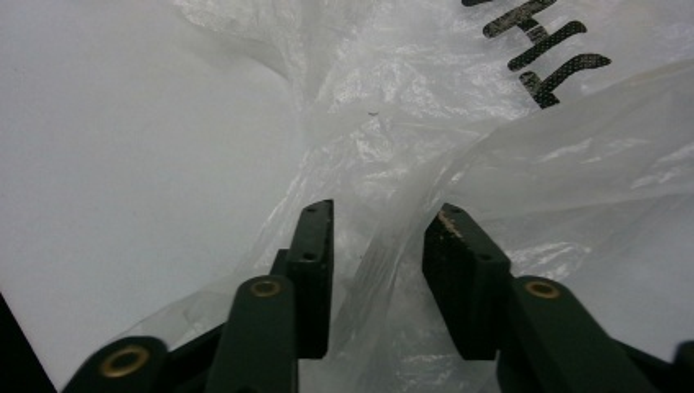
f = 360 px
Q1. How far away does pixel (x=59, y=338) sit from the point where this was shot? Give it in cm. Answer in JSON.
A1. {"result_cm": 12.6}

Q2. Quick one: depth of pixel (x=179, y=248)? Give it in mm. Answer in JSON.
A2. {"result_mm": 131}

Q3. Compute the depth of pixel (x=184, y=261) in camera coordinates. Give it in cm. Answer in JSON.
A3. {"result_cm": 12.9}

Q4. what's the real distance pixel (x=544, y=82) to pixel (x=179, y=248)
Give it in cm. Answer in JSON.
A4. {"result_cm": 14.4}

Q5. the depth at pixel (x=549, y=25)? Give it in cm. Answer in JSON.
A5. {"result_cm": 14.3}

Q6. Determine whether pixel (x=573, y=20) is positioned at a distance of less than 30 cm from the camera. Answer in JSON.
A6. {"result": true}

